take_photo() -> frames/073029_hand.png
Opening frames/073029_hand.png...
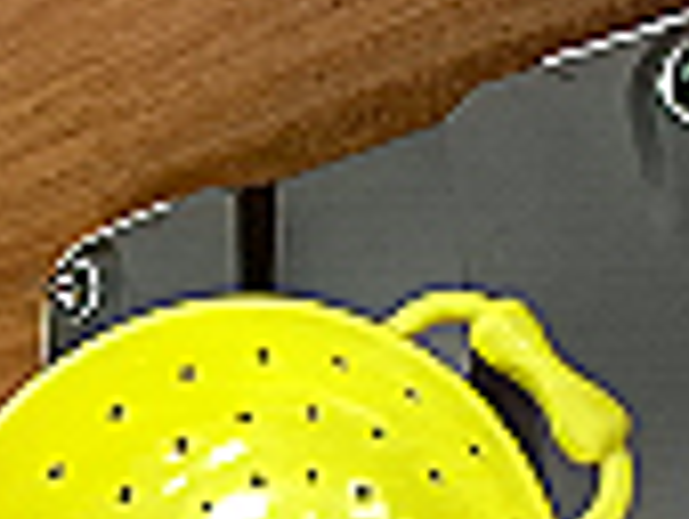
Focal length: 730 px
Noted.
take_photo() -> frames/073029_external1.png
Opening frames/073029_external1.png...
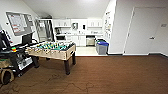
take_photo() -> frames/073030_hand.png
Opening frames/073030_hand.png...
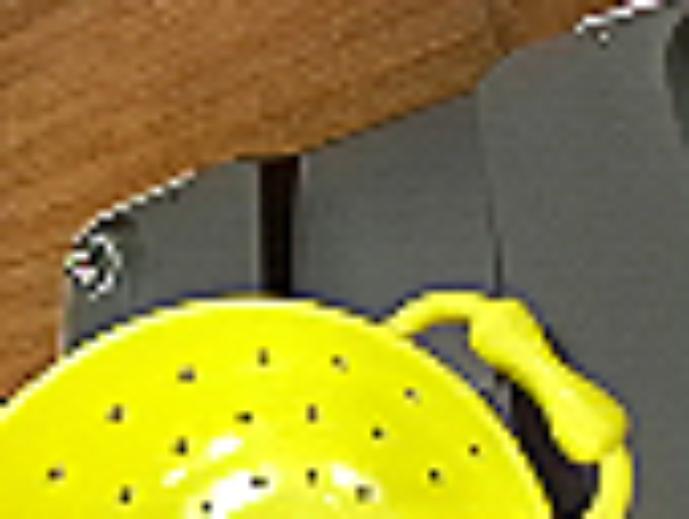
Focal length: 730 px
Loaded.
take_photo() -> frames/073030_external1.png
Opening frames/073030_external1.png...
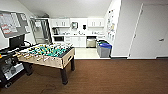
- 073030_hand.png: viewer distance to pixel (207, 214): 0.638 m
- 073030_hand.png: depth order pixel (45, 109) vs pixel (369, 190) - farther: pixel (45, 109)
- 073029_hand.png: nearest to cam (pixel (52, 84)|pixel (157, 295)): pixel (157, 295)
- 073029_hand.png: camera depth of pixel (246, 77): 0.989 m
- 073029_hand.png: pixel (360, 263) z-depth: 0.589 m
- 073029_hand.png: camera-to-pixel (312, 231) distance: 0.636 m
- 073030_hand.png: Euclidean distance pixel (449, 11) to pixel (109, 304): 0.462 m
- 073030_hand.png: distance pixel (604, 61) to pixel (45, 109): 0.874 m
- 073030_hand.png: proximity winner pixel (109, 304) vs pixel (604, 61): pixel (604, 61)
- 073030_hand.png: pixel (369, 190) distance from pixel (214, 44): 0.447 m
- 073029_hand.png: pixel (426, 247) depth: 0.547 m
